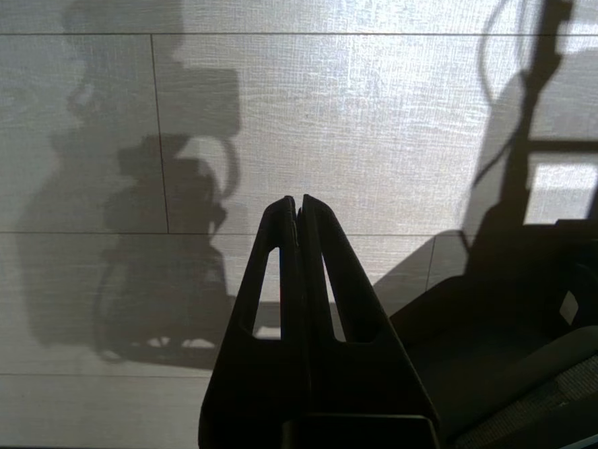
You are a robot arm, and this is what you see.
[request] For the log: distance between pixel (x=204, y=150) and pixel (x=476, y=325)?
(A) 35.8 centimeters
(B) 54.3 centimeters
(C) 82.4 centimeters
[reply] A
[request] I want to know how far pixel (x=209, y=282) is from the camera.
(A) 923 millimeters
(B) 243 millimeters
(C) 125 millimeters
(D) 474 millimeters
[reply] D
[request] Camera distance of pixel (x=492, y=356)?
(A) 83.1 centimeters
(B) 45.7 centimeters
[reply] B
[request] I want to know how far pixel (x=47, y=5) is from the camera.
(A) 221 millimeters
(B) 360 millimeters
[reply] B
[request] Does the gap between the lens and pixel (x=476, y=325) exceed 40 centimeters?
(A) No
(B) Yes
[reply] B
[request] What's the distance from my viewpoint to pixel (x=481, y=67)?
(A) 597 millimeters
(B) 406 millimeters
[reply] B
